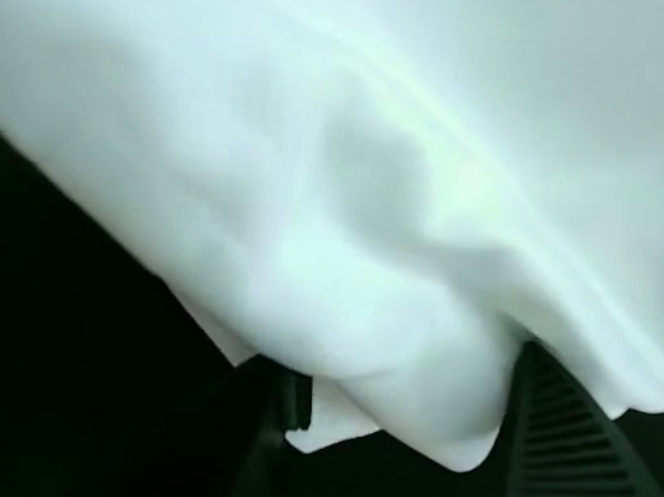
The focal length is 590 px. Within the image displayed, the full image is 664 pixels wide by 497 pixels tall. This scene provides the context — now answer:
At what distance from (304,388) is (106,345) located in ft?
0.162

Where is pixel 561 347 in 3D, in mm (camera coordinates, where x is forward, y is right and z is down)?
(139, 54, 23)

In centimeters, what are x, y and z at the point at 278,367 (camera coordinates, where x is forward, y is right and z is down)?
(13.3, -1.2, 2.7)

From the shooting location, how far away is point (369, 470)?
0.164m

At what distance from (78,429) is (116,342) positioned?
0.031m

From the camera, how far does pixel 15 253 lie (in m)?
0.133

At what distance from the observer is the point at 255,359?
0.440 feet

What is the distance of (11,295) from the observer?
13.8cm

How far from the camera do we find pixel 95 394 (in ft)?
0.489

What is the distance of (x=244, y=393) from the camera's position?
12.3 centimetres

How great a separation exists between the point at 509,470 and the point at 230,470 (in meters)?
0.047

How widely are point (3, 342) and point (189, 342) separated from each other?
45 mm

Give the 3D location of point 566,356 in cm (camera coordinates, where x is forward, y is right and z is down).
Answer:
(14.0, 5.5, 2.5)

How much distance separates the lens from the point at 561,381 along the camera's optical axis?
123 mm

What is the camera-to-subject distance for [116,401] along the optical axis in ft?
0.492

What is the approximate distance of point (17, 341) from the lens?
14.3 centimetres

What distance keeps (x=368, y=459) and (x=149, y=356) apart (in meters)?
0.066

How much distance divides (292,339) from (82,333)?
0.168 ft
